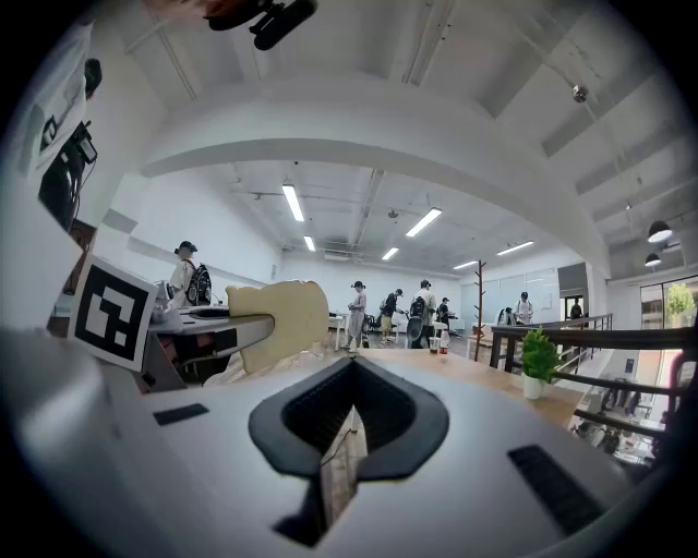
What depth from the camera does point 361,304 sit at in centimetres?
378.3

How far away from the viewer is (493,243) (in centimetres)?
480.1

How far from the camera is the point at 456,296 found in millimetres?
6245

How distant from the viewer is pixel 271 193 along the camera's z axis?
117.08 inches

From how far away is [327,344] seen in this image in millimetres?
4041

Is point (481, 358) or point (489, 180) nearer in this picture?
point (489, 180)

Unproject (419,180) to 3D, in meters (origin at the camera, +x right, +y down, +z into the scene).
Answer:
(1.348, -1.976, 2.948)

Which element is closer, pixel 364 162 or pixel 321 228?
pixel 364 162

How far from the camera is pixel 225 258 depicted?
124.77 inches

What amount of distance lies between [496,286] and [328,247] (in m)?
6.445

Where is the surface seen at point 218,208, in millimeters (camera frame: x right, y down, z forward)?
(-2742, -1390, 2654)

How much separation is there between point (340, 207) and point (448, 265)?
5.076m

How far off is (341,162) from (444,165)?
793 mm

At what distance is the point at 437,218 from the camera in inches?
163.69

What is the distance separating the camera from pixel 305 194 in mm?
3483

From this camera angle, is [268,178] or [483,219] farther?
[483,219]

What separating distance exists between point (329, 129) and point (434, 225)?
4450 mm

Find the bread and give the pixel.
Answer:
(278,315)

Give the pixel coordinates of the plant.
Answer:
(538, 365)
